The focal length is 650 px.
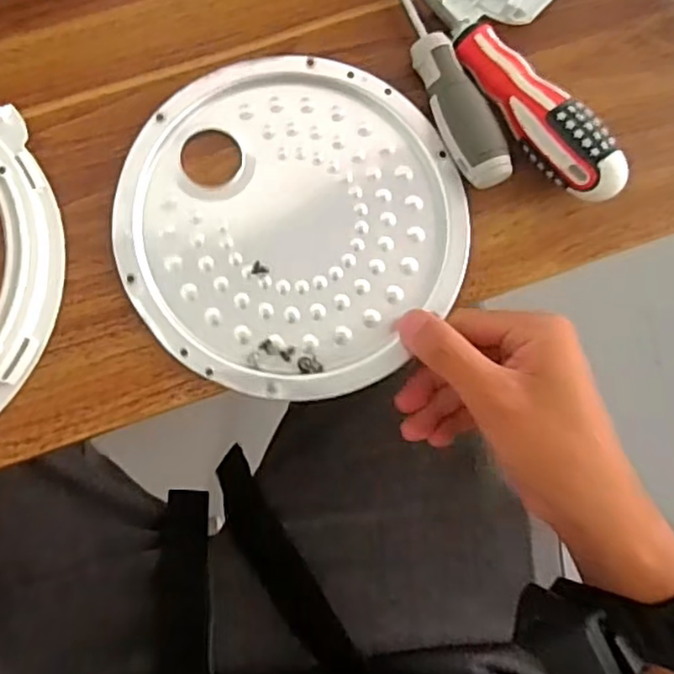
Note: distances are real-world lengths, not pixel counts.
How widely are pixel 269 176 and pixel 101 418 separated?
0.493 feet

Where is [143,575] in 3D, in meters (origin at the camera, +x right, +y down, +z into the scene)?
(-0.139, 0.163, 0.480)

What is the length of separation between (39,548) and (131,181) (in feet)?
0.962

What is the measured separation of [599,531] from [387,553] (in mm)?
201

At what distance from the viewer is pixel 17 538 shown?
46.9 cm

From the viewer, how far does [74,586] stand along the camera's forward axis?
473mm

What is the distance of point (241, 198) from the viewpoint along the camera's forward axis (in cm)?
33.8

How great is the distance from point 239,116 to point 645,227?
0.227 m

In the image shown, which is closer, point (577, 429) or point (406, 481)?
point (577, 429)

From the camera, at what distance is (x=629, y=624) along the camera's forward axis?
0.335m

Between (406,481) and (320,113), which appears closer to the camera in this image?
(320,113)

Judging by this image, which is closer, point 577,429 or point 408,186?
point 577,429

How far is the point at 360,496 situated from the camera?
19.58 inches

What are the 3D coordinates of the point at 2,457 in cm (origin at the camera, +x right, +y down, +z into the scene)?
(-16.1, 5.6, 31.0)

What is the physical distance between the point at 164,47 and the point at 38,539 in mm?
353

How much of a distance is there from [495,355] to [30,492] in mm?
349

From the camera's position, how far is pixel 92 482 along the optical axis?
0.520 meters

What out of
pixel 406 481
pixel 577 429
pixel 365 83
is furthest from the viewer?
pixel 406 481

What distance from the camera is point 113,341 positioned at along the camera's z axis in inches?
12.70

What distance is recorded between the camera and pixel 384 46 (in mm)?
356

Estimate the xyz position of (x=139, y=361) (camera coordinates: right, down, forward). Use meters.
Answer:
(-0.099, 0.011, 0.324)

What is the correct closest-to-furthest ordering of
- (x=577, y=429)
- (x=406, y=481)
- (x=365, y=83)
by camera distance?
(x=577, y=429) < (x=365, y=83) < (x=406, y=481)

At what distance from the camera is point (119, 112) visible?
33.3 cm
